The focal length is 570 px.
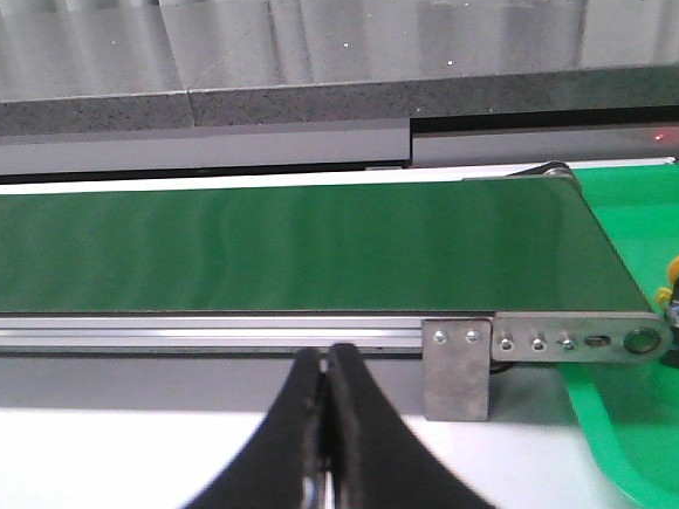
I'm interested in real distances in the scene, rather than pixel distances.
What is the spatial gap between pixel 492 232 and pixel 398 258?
0.062 m

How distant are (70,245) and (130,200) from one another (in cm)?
6.4

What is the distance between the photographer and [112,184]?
24.24 inches

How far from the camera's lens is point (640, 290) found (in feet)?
0.973

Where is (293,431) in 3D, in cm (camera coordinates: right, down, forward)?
(-0.7, 2.5, 8.2)

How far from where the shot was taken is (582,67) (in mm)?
539

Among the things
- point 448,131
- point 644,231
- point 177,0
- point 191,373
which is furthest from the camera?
point 177,0

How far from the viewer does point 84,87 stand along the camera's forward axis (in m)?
0.603

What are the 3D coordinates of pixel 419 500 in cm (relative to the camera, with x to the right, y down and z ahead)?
(0.9, 2.7, 6.6)

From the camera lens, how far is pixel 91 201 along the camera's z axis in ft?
1.394

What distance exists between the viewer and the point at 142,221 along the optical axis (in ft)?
1.289

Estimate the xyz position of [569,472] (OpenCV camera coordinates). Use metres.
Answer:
(0.112, 0.106, 0.293)

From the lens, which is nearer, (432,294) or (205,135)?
(432,294)

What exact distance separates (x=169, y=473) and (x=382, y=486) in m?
0.270

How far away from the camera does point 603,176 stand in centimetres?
49.0

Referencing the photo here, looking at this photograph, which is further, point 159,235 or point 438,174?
point 438,174

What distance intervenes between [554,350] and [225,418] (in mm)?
184

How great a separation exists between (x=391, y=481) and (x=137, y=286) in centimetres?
28.4

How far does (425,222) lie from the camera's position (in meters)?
0.366

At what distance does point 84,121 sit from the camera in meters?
0.589

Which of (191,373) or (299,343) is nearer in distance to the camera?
(299,343)

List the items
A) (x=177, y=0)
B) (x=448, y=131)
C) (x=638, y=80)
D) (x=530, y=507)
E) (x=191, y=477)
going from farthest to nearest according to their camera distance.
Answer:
1. (x=177, y=0)
2. (x=448, y=131)
3. (x=638, y=80)
4. (x=191, y=477)
5. (x=530, y=507)

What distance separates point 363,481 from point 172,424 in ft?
0.954
